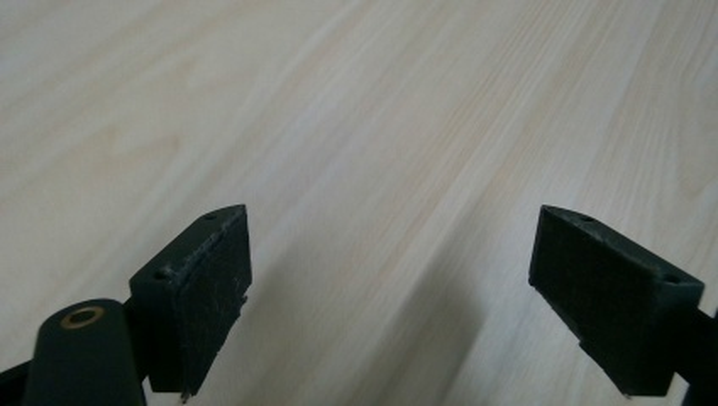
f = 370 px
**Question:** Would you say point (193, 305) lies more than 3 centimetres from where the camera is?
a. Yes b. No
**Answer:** a. Yes

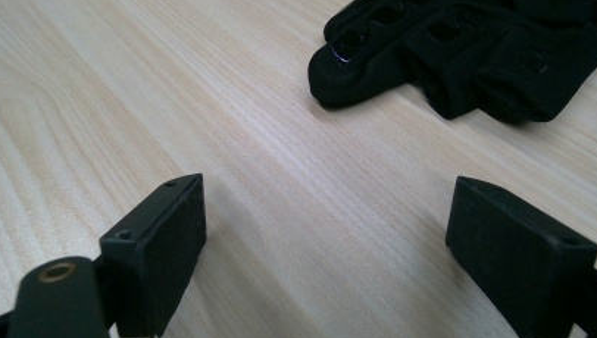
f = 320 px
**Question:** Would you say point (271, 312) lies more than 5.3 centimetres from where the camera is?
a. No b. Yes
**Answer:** b. Yes

